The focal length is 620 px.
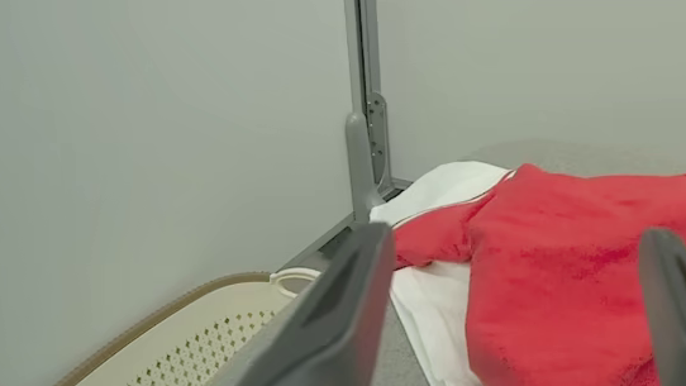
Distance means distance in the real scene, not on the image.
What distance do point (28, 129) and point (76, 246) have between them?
116 mm

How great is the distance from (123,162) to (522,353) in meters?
0.508

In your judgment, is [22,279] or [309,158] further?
[309,158]

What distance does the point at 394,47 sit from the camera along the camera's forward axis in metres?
1.041

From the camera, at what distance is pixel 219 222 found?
0.785 meters

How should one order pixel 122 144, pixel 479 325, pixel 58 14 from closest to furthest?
1. pixel 479 325
2. pixel 58 14
3. pixel 122 144

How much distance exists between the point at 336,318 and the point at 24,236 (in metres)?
0.575

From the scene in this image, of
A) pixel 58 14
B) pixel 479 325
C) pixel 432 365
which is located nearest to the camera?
pixel 479 325

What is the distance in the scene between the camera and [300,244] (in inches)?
36.72

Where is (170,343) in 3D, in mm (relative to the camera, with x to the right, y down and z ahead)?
(-178, 161, 714)

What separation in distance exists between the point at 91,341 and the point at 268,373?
2.114 feet

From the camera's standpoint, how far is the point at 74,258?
2.092 feet

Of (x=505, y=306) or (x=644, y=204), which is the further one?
(x=644, y=204)

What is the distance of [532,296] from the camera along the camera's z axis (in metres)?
0.278

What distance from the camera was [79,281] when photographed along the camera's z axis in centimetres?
64.6

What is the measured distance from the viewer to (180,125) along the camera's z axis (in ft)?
2.337

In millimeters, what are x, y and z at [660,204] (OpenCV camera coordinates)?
(172, 6, 311)

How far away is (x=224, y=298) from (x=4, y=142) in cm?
28.9

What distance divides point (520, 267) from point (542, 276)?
11 mm

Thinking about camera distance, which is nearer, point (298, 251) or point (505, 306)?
point (505, 306)

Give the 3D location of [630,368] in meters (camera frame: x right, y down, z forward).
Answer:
(0.120, 0.075, 0.240)

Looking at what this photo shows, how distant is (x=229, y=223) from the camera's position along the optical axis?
80.0cm

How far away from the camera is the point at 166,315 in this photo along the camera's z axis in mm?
727
